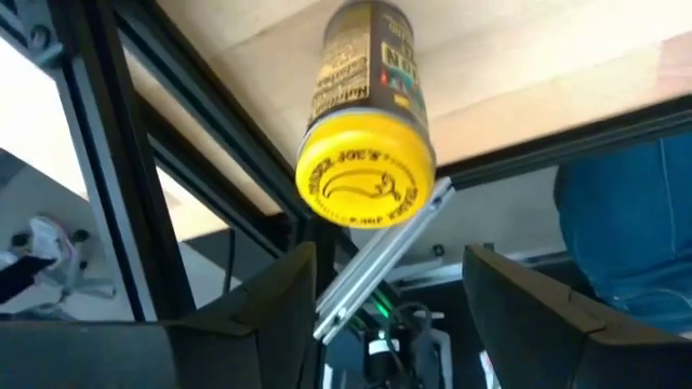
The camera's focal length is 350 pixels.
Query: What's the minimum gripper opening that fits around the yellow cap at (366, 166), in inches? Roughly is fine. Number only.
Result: 2
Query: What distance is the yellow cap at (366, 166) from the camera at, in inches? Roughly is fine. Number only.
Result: 5
